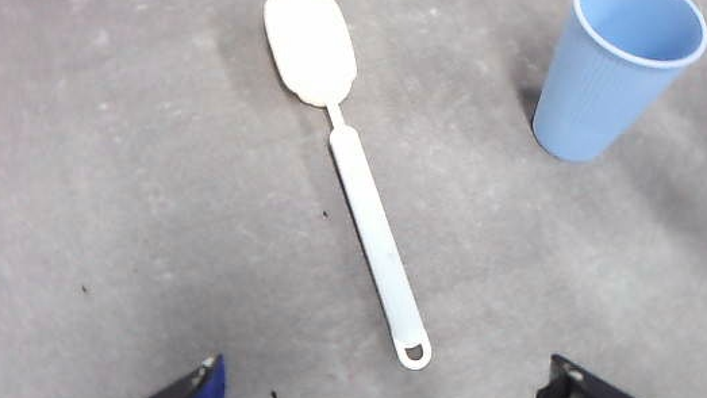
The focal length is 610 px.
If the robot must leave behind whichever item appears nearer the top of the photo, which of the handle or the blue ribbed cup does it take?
the handle
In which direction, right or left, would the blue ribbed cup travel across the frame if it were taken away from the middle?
right
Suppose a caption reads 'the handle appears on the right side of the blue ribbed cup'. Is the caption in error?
yes
